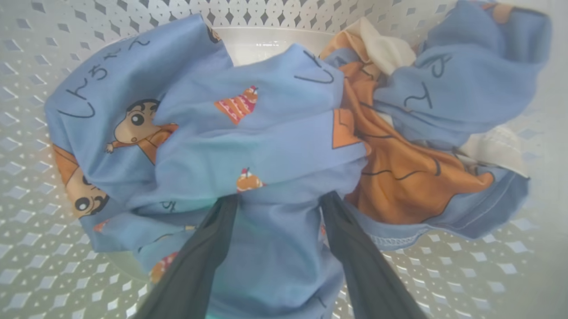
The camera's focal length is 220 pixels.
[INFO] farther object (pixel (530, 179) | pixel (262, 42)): pixel (262, 42)
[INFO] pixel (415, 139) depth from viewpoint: 0.108 m
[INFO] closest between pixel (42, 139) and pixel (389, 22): pixel (42, 139)
